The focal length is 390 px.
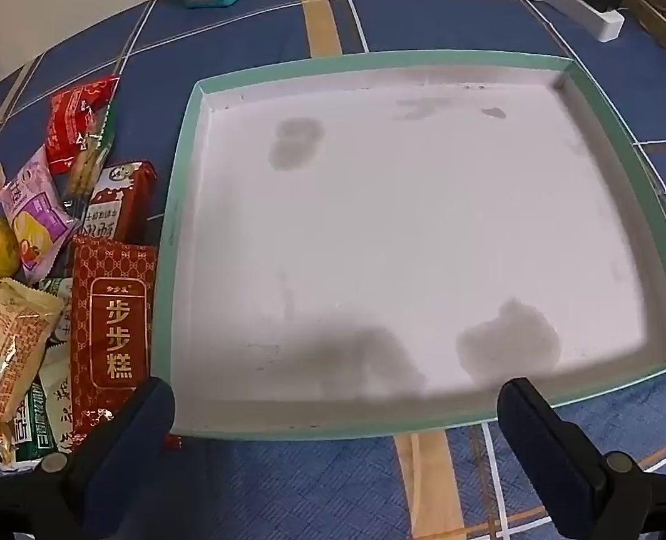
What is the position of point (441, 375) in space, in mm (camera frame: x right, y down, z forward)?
(53, 52, 178)

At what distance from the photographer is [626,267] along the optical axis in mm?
186

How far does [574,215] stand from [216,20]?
369mm

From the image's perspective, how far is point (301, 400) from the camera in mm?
180

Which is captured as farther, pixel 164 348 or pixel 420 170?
pixel 420 170

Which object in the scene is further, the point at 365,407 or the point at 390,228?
the point at 390,228

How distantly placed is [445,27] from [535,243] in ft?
0.711

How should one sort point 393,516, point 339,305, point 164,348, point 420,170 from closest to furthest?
point 393,516 < point 164,348 < point 339,305 < point 420,170

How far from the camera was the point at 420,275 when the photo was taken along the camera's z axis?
199 millimetres

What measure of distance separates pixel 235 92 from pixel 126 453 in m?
0.237

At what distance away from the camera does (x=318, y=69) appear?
0.778ft

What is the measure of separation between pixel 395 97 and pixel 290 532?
27.4 cm

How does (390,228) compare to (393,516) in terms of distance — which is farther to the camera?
(390,228)

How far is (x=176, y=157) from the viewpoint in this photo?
0.213m

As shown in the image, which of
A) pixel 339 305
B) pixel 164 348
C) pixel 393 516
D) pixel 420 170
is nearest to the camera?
pixel 393 516

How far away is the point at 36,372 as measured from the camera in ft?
0.568

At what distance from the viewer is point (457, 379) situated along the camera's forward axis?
177mm

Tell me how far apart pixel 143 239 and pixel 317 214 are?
11.4 centimetres

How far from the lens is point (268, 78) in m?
0.237

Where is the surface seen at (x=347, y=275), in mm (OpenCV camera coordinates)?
(8, 3, 203)

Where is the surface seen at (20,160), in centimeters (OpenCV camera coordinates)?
(-31.9, -11.2, 28.6)

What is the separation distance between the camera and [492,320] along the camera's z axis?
185 millimetres

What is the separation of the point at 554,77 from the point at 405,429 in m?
0.282
